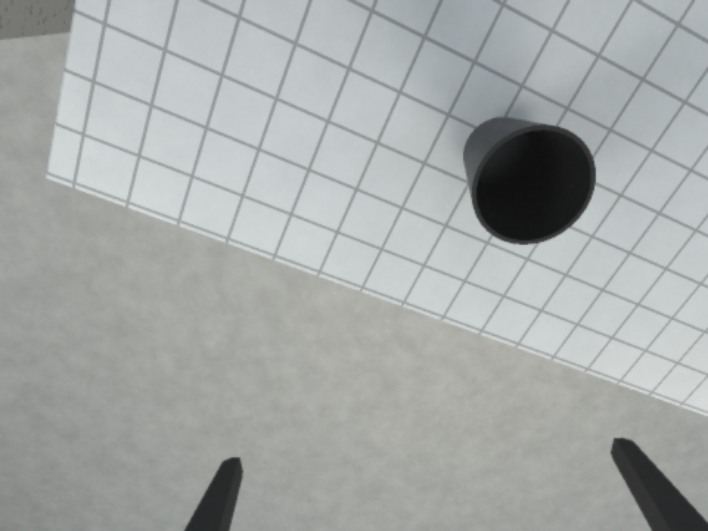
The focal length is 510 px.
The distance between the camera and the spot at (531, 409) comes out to 1615mm.
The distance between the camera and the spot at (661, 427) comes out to 1661mm.
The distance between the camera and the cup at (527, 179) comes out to 373mm.
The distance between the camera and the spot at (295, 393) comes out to 1568mm.
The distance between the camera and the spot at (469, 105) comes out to 362mm.
